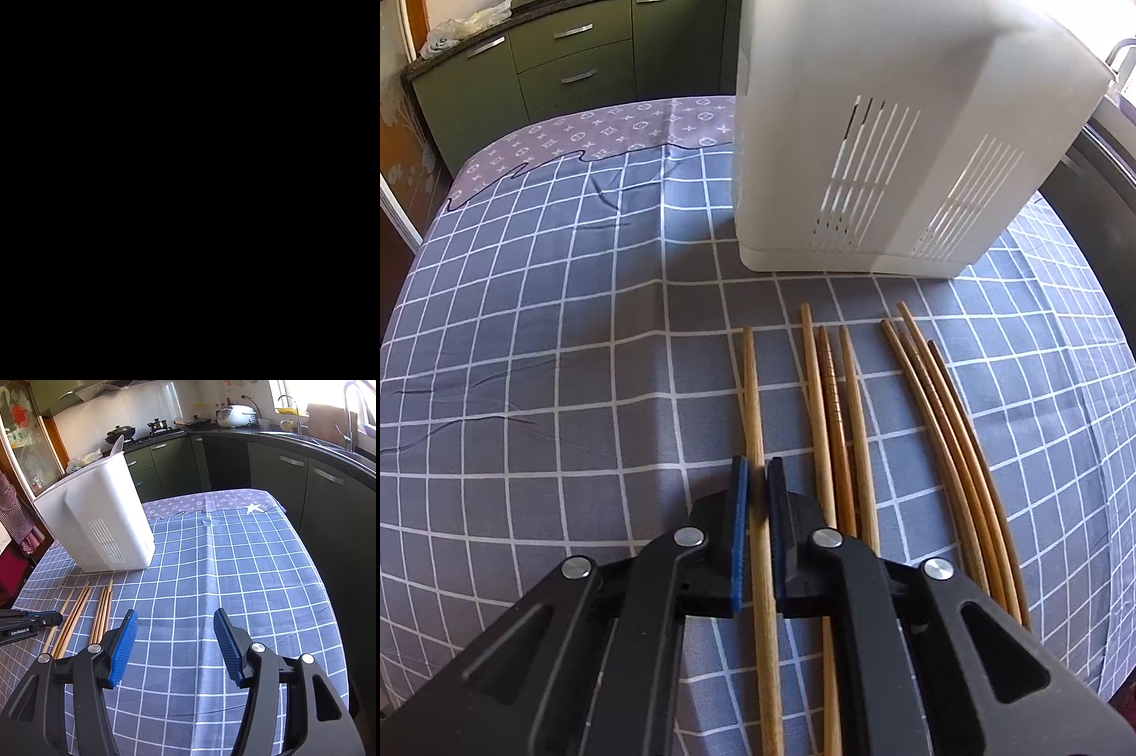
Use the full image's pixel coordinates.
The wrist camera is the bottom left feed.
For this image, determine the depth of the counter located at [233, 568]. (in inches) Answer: around 8.8 inches
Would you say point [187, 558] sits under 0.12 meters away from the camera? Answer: nope
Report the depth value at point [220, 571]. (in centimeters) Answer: around 22.3 centimeters
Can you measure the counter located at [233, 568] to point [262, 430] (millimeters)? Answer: around 1215 millimeters
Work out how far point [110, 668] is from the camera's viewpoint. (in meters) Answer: around 0.061 meters
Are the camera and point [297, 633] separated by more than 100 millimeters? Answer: yep
